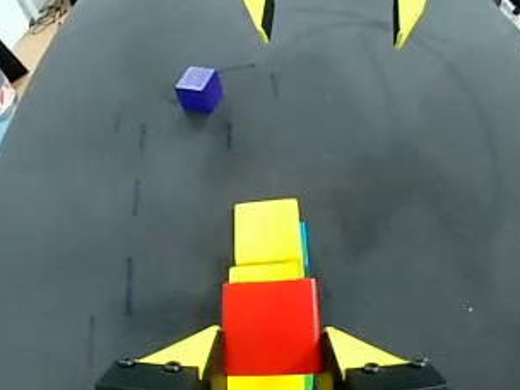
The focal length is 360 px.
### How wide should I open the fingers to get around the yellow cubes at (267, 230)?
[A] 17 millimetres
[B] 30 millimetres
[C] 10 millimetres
B

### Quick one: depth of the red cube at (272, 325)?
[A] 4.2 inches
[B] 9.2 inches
A

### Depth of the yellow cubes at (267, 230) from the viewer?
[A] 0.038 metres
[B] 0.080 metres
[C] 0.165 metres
C

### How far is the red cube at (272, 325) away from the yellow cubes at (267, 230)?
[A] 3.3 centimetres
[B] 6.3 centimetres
B

